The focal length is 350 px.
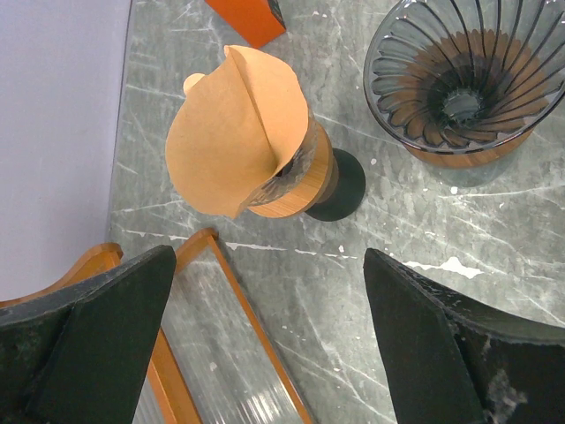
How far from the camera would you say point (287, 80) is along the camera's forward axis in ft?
0.733

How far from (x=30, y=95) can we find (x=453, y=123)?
0.620m

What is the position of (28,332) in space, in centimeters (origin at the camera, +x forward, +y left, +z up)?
(7.1, 5.2, -2.5)

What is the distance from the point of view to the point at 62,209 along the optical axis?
60.0cm

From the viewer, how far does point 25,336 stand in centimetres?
7.0

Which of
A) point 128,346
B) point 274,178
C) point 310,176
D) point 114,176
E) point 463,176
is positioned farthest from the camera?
point 114,176

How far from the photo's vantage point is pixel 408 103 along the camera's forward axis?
234mm

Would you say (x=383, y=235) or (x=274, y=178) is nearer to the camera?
(x=274, y=178)

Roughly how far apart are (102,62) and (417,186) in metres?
0.613

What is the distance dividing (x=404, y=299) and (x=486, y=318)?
0.029m

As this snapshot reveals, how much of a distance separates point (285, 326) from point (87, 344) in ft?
1.251

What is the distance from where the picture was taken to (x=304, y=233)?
17.72 inches

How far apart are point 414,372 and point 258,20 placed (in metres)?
0.474

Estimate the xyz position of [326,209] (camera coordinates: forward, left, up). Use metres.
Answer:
(0.402, -0.052, 0.005)

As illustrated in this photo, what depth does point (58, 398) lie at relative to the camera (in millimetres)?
80

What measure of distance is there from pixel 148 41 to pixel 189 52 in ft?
0.378

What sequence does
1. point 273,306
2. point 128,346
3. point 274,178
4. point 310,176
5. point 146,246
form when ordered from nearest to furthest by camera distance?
1. point 128,346
2. point 274,178
3. point 310,176
4. point 273,306
5. point 146,246

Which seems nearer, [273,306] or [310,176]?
[310,176]

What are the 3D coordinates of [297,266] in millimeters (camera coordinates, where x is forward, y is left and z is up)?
(451, -20, -68)

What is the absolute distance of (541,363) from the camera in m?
0.053

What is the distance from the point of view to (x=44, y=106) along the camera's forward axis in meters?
0.567

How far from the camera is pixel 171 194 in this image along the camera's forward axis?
570 mm

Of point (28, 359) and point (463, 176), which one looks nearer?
point (28, 359)
